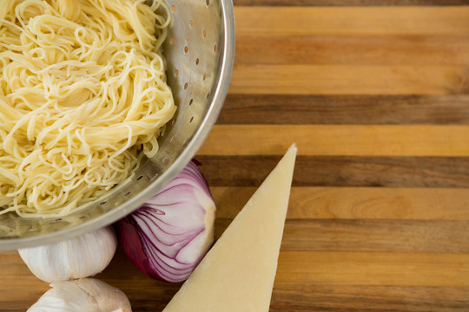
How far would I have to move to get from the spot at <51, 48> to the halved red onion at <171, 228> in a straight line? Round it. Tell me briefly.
My estimate is 13cm.

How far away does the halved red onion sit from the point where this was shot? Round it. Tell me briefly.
Looks like 43cm.

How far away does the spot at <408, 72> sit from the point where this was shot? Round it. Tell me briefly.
49cm from the camera.

